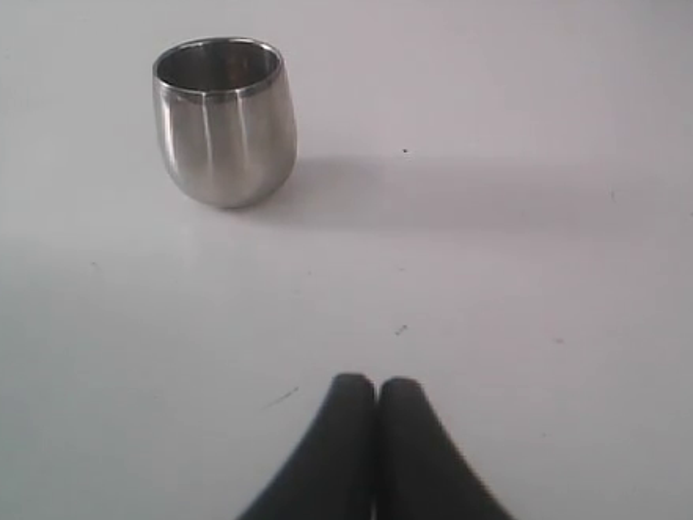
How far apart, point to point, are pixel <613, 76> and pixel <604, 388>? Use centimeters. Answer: The distance is about 30.5 centimeters.
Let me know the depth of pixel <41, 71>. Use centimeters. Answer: Around 58.8 centimeters.
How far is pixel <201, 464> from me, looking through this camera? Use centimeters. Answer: The depth is 30.7 centimeters.
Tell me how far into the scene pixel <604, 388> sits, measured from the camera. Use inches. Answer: 12.9 inches, roughly.
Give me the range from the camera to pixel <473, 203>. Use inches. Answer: I'd estimate 17.1 inches.
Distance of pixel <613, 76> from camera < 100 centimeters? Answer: Yes.
